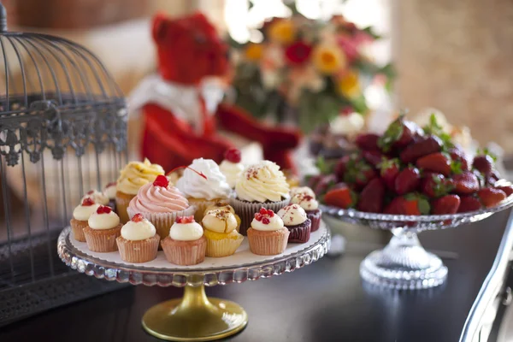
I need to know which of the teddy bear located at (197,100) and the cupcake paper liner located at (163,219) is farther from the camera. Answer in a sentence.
I think the teddy bear.

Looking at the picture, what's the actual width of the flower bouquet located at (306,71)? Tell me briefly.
Probably around 300 mm.

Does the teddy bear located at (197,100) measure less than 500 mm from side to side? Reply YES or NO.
YES

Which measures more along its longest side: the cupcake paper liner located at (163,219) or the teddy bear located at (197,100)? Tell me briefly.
In real life, the teddy bear.

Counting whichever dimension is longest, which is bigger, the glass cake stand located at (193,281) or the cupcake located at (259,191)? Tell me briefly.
The glass cake stand.

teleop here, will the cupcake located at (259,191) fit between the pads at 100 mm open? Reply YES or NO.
YES

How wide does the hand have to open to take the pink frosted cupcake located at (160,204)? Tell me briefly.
Close to 66 mm.

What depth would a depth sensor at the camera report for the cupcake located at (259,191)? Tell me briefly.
Approximately 997 mm.

